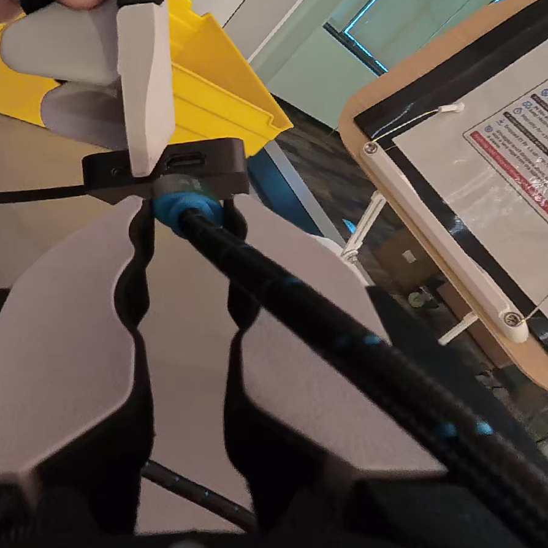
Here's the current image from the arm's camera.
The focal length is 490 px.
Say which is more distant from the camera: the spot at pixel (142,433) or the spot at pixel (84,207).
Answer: I'd go with the spot at pixel (84,207).
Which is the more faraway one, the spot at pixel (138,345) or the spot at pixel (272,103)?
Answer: the spot at pixel (272,103)
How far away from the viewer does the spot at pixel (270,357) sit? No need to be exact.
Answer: Its depth is about 0.08 m.
